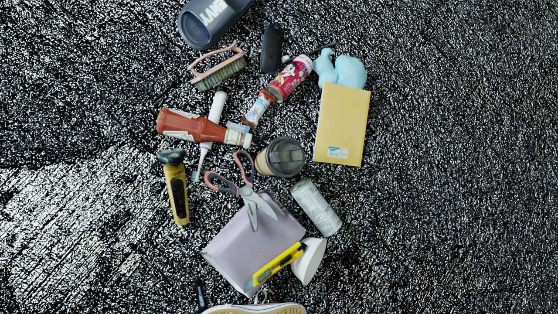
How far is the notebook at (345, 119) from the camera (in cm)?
105.0
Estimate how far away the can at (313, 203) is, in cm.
98.5
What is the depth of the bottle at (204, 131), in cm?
88.1
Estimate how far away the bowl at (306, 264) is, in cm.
94.5
